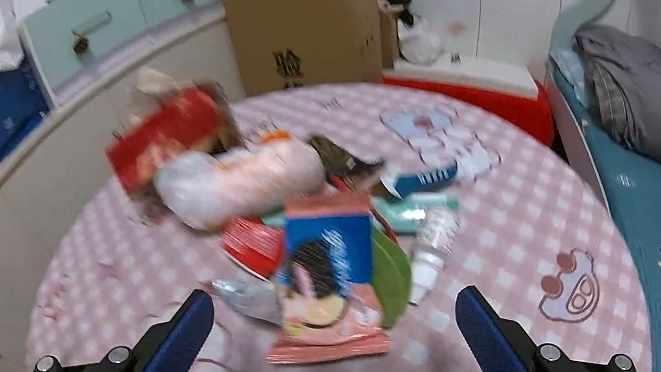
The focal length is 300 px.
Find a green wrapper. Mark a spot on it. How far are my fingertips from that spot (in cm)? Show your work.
Where the fingertips would meet: at (337, 289), depth ~ 12.9 cm
Green wrapper: at (392, 276), depth ~ 15.8 cm
Forward = object depth - fingertip depth = 15.8 - 12.9 = 2.9 cm
Right of the fingertips ~ 3.0 cm
Down from the fingertips ~ 0.2 cm
Total distance = sqrt(forward**2 + right**2 + down**2) = sqrt(2.9**2 + 3.0**2 + 0.2**2) = 4.2 cm
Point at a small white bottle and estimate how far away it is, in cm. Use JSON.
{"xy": [426, 261], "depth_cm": 17.0}
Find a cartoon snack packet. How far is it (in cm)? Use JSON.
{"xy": [328, 286], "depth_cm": 15.3}
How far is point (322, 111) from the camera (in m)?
0.344
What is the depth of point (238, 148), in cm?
22.3
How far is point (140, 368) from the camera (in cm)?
6.0
